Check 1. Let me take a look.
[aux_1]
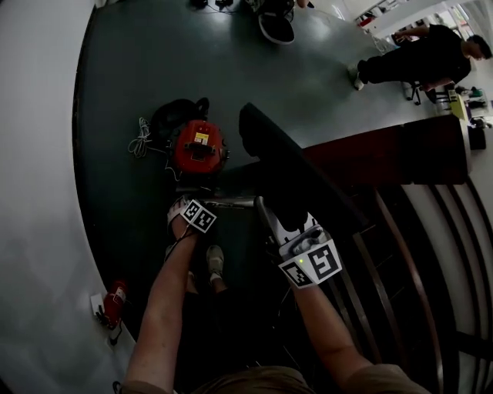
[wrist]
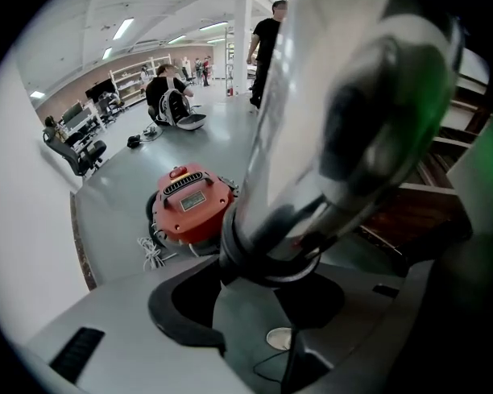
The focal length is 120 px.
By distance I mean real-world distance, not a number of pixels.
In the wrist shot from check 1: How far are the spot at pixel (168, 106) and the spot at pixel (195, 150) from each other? ~72 centimeters.
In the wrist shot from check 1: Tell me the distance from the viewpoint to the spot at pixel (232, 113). ~161 centimeters.
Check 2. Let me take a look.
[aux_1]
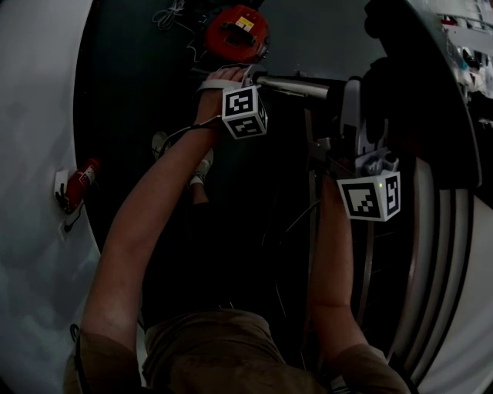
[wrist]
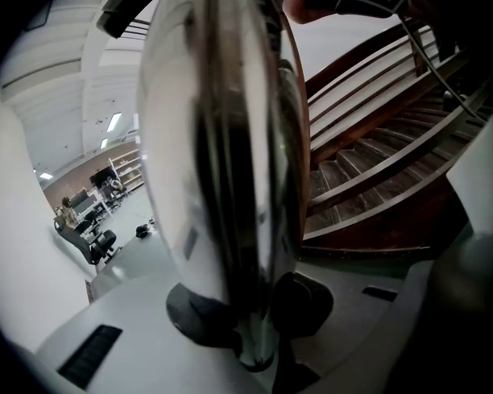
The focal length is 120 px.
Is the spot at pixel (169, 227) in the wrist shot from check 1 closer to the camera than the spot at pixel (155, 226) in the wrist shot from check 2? Yes.
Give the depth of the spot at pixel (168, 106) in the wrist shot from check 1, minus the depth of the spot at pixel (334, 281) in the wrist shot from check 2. 47 centimeters.
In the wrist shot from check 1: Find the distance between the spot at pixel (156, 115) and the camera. ~120 centimeters.
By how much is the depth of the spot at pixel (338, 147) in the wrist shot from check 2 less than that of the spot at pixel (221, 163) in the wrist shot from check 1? 64 centimeters.
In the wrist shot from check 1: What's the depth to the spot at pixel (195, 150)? ~105 centimeters.
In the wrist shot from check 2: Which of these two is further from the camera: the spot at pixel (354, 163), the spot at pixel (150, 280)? The spot at pixel (354, 163).
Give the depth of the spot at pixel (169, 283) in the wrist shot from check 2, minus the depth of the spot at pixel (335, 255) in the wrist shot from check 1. 12 centimeters.
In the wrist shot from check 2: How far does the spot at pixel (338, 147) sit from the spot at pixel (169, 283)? ~127 centimeters.
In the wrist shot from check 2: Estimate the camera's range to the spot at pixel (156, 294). ~65 centimeters.
